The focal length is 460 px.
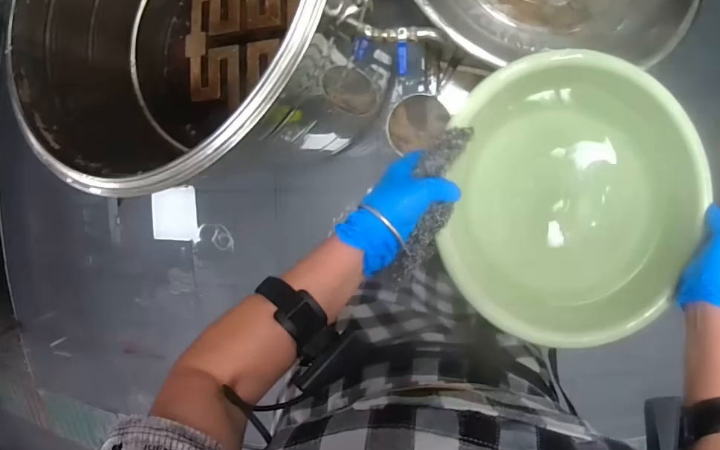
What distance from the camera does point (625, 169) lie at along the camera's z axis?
0.478 metres

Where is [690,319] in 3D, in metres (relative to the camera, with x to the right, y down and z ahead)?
(0.330, 0.107, 0.372)

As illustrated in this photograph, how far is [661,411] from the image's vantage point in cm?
32.9

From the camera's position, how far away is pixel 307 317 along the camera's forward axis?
367mm

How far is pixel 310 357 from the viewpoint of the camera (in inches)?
14.76

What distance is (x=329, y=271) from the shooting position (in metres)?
0.384

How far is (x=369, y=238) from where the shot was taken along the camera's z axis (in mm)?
394

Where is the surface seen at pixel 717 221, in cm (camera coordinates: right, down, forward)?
(37.7, 0.5, 38.0)

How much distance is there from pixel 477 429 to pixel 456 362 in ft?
0.635

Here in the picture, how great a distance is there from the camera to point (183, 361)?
1.077ft

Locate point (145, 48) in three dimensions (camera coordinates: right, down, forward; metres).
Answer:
(-0.476, -0.358, 0.854)

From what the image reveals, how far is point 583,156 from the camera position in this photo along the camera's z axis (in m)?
0.492

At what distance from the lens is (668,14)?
89.0 centimetres

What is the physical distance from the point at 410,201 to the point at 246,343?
189mm
